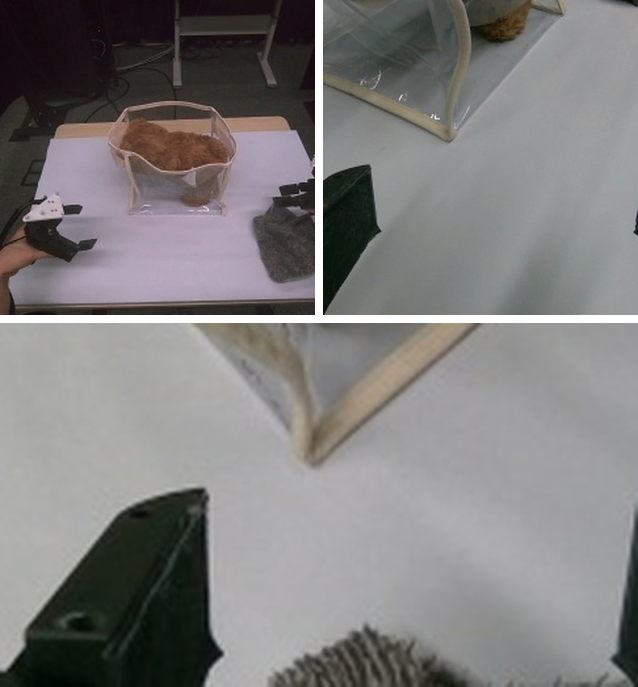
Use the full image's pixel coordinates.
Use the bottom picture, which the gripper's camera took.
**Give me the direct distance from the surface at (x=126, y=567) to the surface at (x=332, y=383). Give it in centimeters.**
about 17.2 cm

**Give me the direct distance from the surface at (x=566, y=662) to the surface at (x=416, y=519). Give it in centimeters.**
about 5.5 cm

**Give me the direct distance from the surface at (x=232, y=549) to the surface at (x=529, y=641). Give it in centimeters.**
about 9.1 cm

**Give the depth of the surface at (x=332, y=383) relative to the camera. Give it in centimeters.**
about 24.8 cm

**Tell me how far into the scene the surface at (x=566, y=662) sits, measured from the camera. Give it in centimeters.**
about 17.8 cm

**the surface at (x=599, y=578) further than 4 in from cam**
yep

